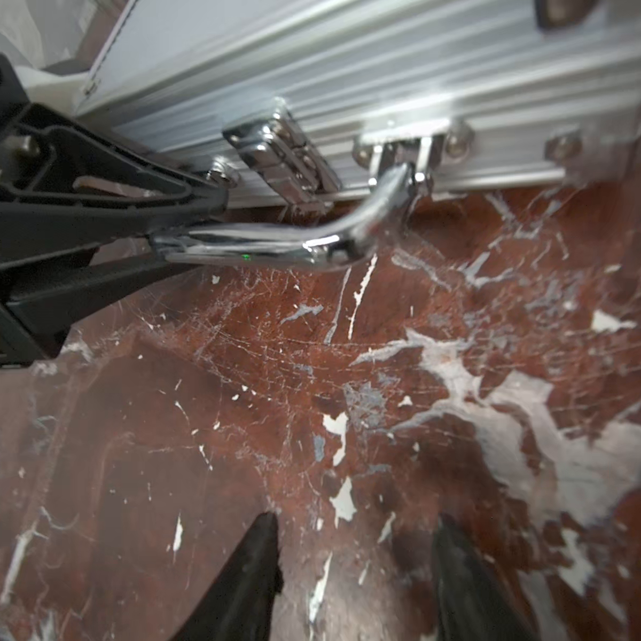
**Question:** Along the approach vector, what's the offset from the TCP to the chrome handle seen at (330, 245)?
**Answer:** Looks like 0.029 metres.

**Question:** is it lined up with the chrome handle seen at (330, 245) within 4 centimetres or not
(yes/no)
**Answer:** No.

